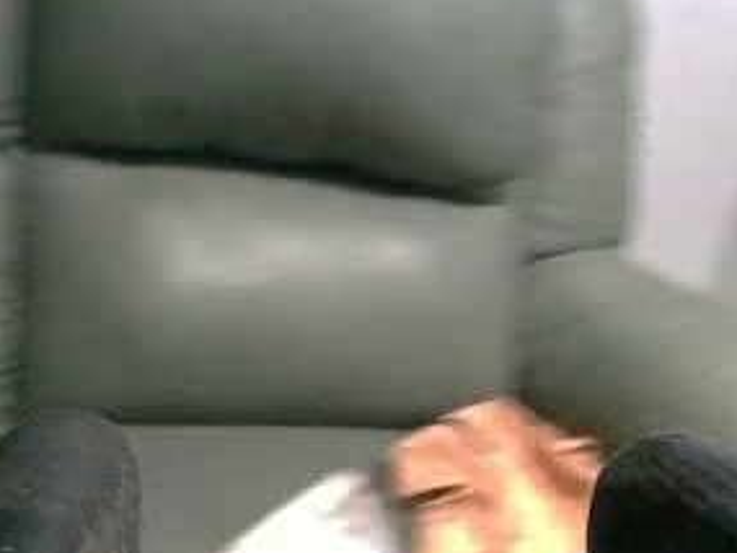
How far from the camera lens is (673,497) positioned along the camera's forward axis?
0.086 meters

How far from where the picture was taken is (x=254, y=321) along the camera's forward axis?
0.970 meters

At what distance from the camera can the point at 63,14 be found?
927mm

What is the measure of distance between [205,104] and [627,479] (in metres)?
0.913

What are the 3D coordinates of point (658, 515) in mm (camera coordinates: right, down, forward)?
(25, 20, 89)

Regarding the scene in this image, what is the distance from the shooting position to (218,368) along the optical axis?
0.959 meters

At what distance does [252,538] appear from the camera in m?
0.799

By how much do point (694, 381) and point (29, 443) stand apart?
93.2 centimetres

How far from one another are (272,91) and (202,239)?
0.494ft

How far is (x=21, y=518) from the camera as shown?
0.072 m

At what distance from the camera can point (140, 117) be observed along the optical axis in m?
0.964

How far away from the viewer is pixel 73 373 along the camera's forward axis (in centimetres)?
92.6

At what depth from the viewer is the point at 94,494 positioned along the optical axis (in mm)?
80

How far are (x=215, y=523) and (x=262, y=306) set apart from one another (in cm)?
23.2

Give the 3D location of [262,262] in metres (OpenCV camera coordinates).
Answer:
(-0.099, -0.012, 0.986)

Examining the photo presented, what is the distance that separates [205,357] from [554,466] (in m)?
0.328

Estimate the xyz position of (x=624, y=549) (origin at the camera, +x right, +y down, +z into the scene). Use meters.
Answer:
(0.023, 0.025, 0.096)
